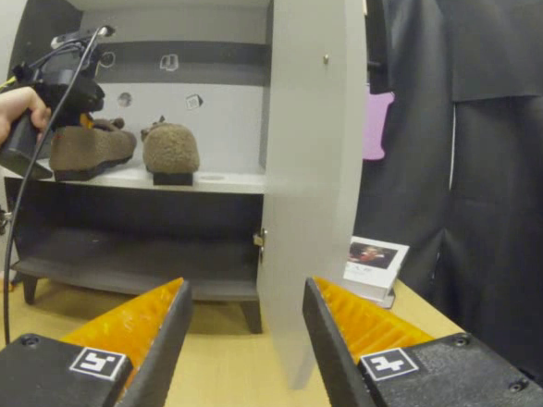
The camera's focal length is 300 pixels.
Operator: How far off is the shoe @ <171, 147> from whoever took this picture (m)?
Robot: 0.361
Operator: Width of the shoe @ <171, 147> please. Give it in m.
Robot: 0.071
